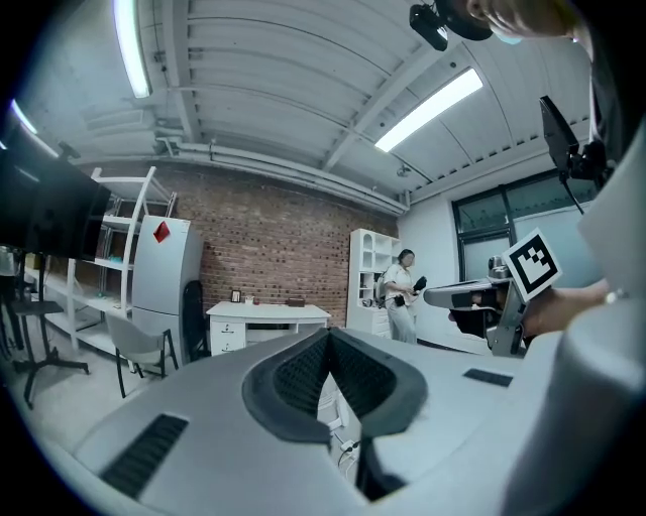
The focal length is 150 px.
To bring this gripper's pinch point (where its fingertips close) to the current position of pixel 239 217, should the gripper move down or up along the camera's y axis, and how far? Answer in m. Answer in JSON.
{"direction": "up", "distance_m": 0.544}

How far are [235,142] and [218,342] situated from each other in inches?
95.96

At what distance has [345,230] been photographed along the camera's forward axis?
8.023 feet

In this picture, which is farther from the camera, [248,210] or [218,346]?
[248,210]

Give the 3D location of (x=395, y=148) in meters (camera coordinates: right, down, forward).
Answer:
(0.942, -1.445, 1.709)

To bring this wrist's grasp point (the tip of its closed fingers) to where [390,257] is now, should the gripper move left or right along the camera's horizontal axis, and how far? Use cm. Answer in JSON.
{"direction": "right", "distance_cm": 107.3}

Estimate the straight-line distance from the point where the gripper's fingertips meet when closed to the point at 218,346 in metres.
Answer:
1.588

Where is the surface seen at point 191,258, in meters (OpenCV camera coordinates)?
(-1.305, 0.033, 1.203)

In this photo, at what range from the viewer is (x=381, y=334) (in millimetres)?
1748

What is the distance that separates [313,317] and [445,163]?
9.272 ft

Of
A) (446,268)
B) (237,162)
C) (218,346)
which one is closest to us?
(218,346)

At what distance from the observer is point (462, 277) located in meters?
1.961

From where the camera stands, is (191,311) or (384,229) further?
(384,229)

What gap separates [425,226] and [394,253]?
0.797 m

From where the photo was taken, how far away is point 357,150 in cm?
184.7

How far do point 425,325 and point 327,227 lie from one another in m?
2.335

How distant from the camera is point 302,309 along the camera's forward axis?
169.1 cm

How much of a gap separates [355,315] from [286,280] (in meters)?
1.079

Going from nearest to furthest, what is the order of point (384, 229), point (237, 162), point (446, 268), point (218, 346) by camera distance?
point (218, 346), point (237, 162), point (446, 268), point (384, 229)

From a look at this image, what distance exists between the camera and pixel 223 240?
167.6cm

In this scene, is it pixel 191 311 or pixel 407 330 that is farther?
pixel 407 330

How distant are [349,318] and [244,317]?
1479 millimetres

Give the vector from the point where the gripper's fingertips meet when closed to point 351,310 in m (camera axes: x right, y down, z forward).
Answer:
(0.377, 0.765, 2.026)

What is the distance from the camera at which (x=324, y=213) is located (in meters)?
2.316

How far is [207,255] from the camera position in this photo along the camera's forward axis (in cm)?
157.5

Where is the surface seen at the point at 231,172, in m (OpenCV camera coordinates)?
(-1.303, -1.149, 1.774)

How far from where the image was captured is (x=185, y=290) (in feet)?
3.511
